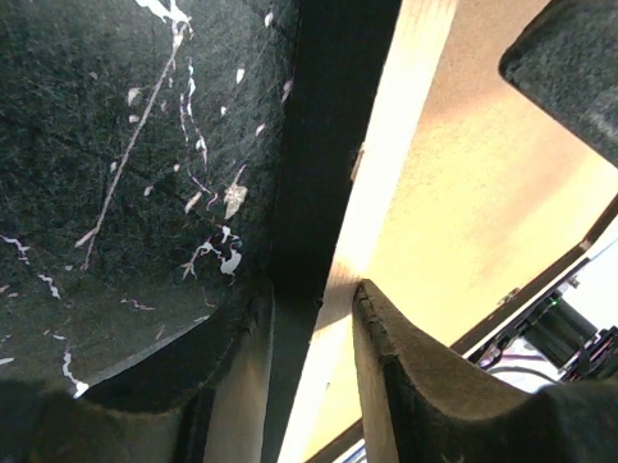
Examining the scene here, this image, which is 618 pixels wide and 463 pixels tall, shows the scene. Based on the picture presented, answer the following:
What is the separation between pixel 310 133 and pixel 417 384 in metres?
0.053

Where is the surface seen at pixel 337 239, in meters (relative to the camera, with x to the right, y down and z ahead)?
(0.006, 0.002, 0.118)

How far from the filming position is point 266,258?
0.469 ft

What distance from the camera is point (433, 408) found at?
0.186 feet

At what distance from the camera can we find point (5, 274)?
0.297 ft

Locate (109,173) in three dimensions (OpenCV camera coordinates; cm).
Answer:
(-3.3, -1.0, 9.1)

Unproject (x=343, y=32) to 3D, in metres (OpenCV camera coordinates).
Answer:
(0.006, -0.032, 0.088)

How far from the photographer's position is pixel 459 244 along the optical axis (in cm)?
21.6

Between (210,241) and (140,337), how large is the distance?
3.0 cm

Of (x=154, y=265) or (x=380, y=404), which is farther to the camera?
(x=154, y=265)

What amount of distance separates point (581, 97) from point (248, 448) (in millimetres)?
86

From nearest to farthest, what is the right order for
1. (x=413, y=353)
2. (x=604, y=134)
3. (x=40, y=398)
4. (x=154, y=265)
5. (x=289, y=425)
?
1. (x=40, y=398)
2. (x=604, y=134)
3. (x=413, y=353)
4. (x=154, y=265)
5. (x=289, y=425)

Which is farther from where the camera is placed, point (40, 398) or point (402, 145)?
point (402, 145)

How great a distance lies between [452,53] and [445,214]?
0.074 meters

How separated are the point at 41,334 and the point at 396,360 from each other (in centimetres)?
6.8

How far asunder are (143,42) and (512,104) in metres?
0.114

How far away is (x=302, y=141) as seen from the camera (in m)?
0.110

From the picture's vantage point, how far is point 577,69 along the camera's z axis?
6.1cm

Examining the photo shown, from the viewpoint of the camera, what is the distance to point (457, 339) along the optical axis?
0.357 meters

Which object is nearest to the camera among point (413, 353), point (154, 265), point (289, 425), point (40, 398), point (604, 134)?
point (40, 398)

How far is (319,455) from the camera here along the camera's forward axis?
30.0 centimetres

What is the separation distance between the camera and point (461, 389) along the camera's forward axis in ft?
0.240
